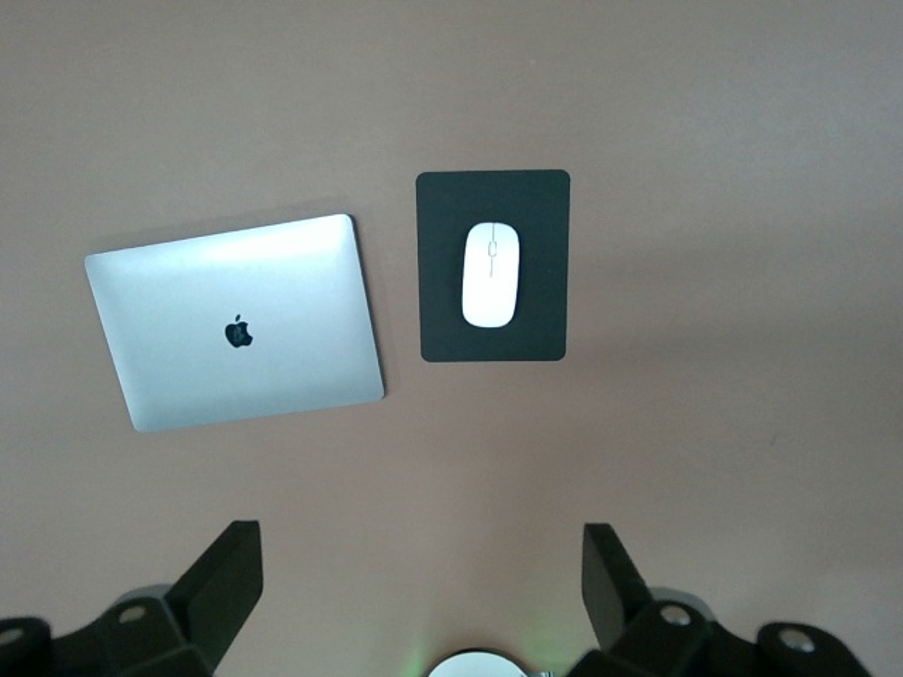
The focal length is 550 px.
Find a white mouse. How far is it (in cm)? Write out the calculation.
Location: (494, 246)
Opposite edges: (487, 328), (494, 223)
Apparent size = √((494 − 487)² + (328 − 223)²) = 105 px
Physical size ≈ 11.2 cm
Distance = focal length × physical size / apparent size = 550 × 11.2 / 105 = 58.7 cm
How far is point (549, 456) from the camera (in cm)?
65.3
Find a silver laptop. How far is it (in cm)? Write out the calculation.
Location: (246, 323)
Opposite edges: (110, 347), (367, 305)
Apparent size = √((367 − 110)² + (347 − 305)²) = 260 px
Physical size ≈ 30.5 cm
Distance = focal length × physical size / apparent size = 550 × 30.5 / 260 = 64.5 cm
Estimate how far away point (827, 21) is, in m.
0.54
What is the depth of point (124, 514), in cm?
68.0
